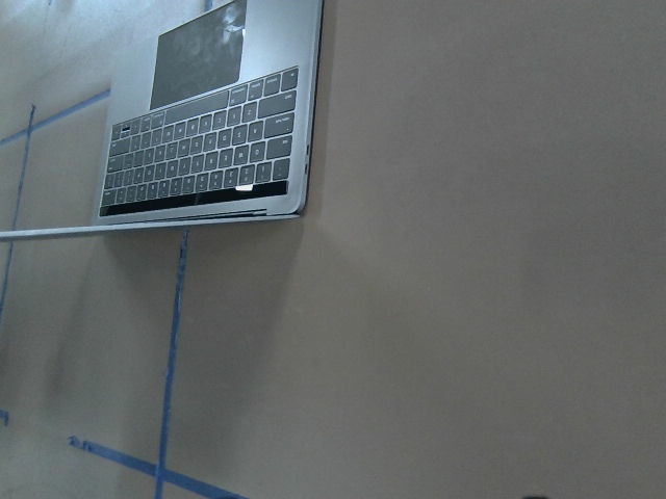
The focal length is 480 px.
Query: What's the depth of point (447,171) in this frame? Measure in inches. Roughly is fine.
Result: Roughly 12 inches.
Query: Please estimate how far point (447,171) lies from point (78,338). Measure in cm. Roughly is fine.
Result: My estimate is 45 centimetres.
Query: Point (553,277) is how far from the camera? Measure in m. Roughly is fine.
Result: 0.25 metres.
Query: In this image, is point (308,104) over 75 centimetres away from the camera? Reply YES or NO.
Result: NO.
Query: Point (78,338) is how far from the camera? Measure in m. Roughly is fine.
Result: That's 0.53 metres.
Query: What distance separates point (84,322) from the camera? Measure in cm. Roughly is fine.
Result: The camera is 53 centimetres from point (84,322).
